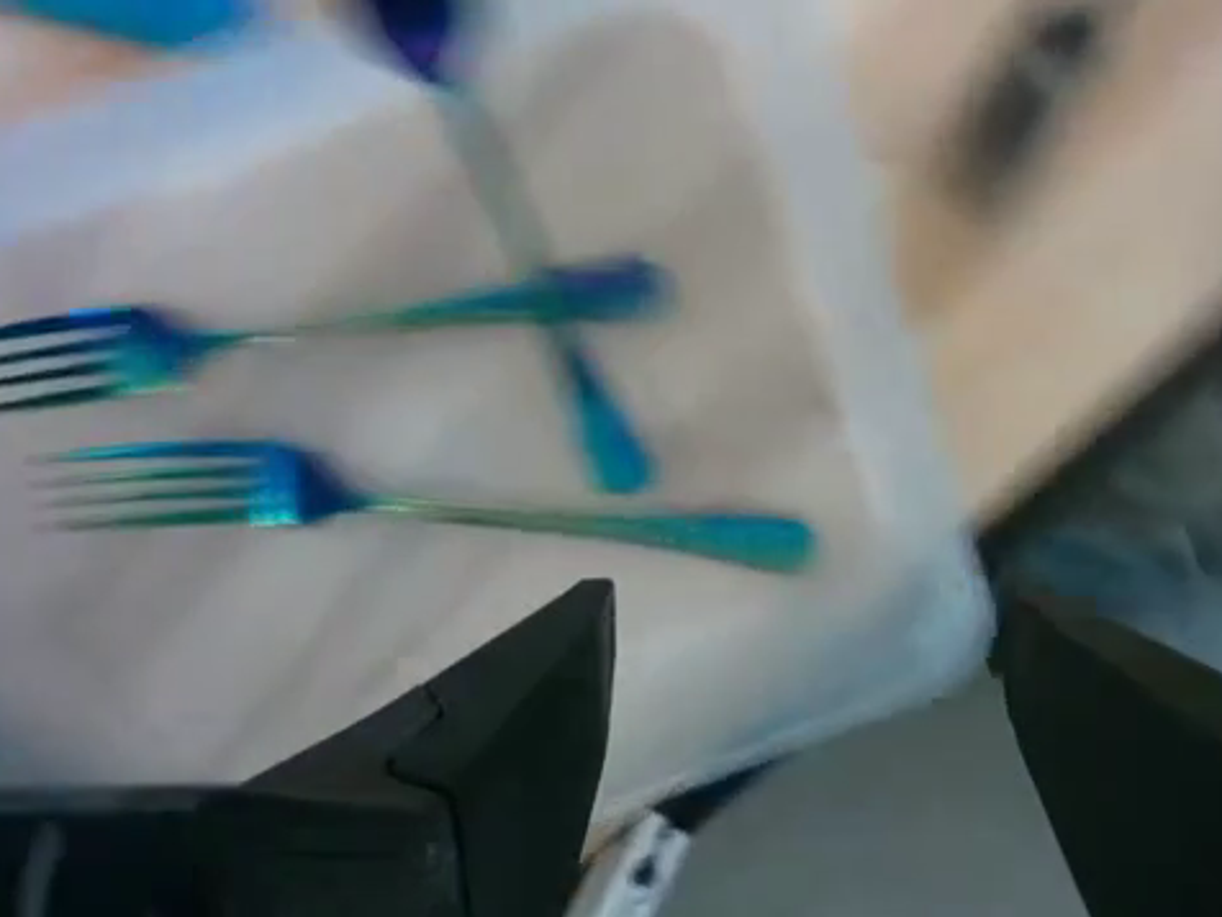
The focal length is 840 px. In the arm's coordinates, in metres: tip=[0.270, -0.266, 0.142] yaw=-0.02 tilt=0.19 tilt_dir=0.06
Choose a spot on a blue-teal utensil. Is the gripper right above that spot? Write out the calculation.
Blue-teal utensil: pixel (614, 450)
Spot straight below the gripper: (678, 374)
Error right in the image ~ -0.020 m
Error up in the image ~ -0.022 m
Image right, in the arm's axes = (cos(yaw), sin(yaw)) = (cos(-0.02), sin(-0.02)) = (1.000, -0.020)
Image up, in the arm's axes = (-sin(yaw), cos(yaw)) = (0.020, 1.000)
Move = error right * image right + error up * image up = -0.020 * (1.000, -0.020) + (-0.022) * (0.020, 1.000) = (-0.020, -0.022) m
New position = tip + move = (0.270, -0.266) + (-0.020, -0.022) = (0.250, -0.288) m
Length of the move = sqrt((-0.020)**2 + (-0.022)**2) = 0.030 m
Lined up (within 0.02 m)? 0.030 >= 0.02, so no
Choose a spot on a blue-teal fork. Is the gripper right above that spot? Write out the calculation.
Blue-teal fork: pixel (91, 355)
Spot straight below the gripper: (678, 374)
Error right in the image ~ -0.159 m
Error up in the image ~ 0.011 m
Image right, in the arm's axes = (cos(yaw), sin(yaw)) = (cos(-0.02), sin(-0.02)) = (1.000, -0.020)
Image up, in the arm's axes = (-sin(yaw), cos(yaw)) = (0.020, 1.000)
Move = error right * image right + error up * image up = -0.159 * (1.000, -0.020) + 0.011 * (0.020, 1.000) = (-0.159, 0.014) m
New position = tip + move = (0.270, -0.266) + (-0.159, 0.014) = (0.111, -0.252) m
Length of the move = sqrt((-0.159)**2 + 0.014**2) = 0.160 m
Lined up (within 0.02 m)? 0.160 >= 0.02, so no
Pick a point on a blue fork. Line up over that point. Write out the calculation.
Blue fork: pixel (255, 484)
Spot straight below the gripper: (678, 374)
Error right in the image ~ -0.123 m
Error up in the image ~ -0.027 m
Image right, in the arm's axes = (cos(yaw), sin(yaw)) = (cos(-0.02), sin(-0.02)) = (1.000, -0.020)
Image up, in the arm's axes = (-sin(yaw), cos(yaw)) = (0.020, 1.000)
Move = error right * image right + error up * image up = -0.123 * (1.000, -0.020) + (-0.027) * (0.020, 1.000) = (-0.124, -0.025) m
New position = tip + move = (0.270, -0.266) + (-0.124, -0.025) = (0.146, -0.291) m
Length of the move = sqrt((-0.124)**2 + (-0.025)**2) = 0.126 m
Lined up to begin with (within 0.02 m)? 0.126 >= 0.02, so no
